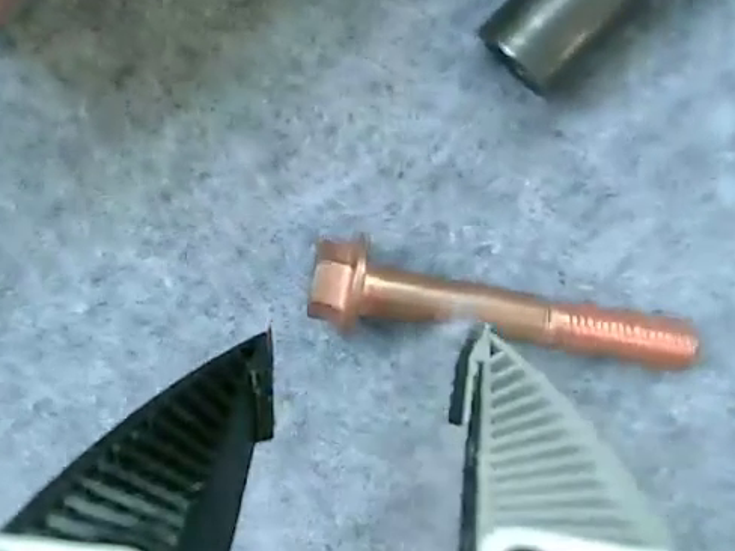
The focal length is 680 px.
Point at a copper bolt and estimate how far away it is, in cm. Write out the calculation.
Location: (488, 312)
Opposite edges: (314, 278), (692, 326)
Apparent size = √((692 - 314)² + (326 - 278)²) = 381 px
True size ≈ 7.3 cm
Depth = focal length · true size / apparent size = 680 · 7.3 / 381 = 13.0 cm
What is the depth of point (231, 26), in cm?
12.6
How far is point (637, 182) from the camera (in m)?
0.125
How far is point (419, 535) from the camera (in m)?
0.151
